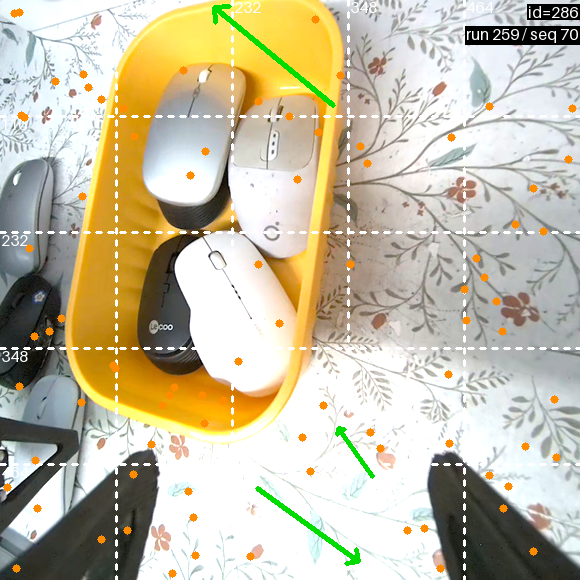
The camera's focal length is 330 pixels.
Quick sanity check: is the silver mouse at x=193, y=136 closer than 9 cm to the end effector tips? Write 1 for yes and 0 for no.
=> 0
